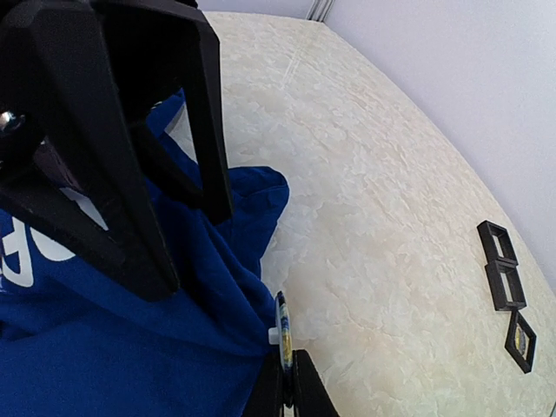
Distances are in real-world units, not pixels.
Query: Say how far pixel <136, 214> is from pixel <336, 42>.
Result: 27.4 inches
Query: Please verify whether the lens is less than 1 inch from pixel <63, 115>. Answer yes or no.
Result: No
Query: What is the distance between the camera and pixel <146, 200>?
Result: 2.7 inches
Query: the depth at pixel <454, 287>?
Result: 12.0 inches
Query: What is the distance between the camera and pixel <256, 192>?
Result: 9.8 inches
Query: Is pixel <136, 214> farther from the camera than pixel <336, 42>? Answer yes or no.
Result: No
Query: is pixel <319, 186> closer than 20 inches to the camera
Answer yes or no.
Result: Yes
